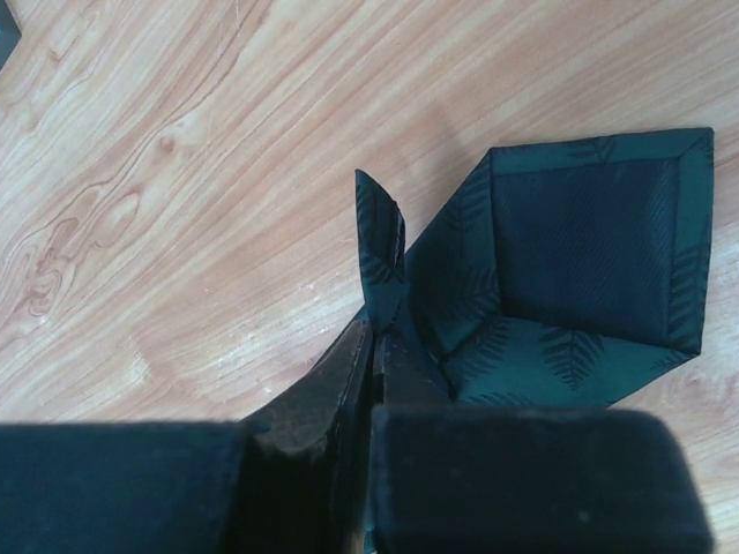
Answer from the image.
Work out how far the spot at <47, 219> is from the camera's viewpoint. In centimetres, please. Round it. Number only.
27
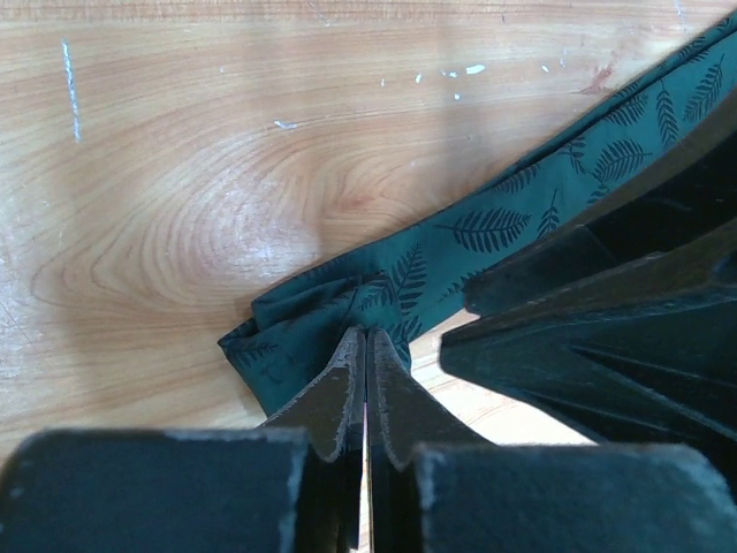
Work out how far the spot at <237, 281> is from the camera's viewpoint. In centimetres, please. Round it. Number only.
15
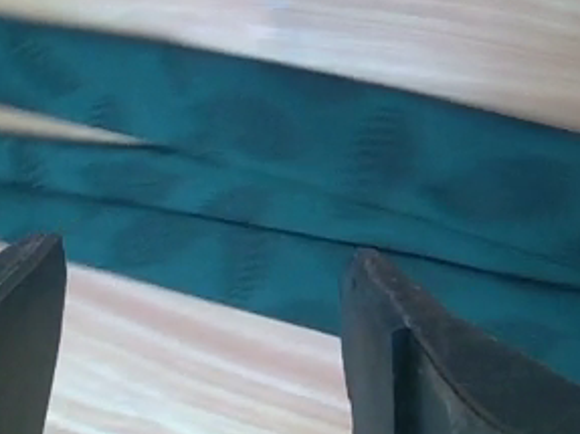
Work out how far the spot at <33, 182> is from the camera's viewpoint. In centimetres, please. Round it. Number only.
30
